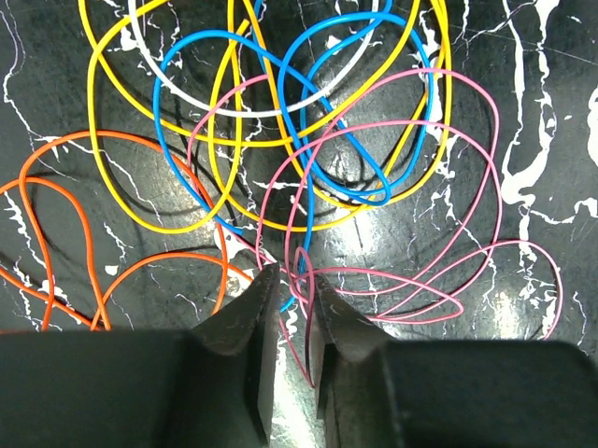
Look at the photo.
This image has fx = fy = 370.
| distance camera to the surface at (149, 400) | 3 cm |
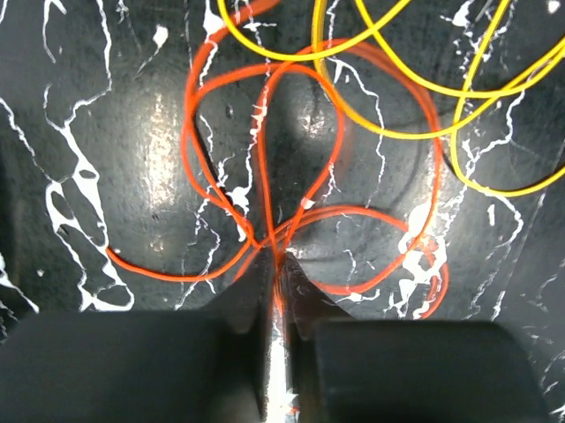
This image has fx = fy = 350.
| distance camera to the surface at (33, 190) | 15 cm |
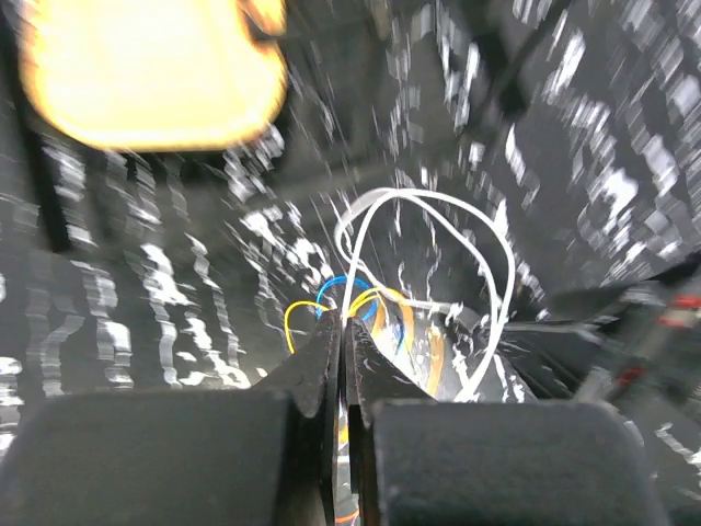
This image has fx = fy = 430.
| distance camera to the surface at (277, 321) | 39 cm |
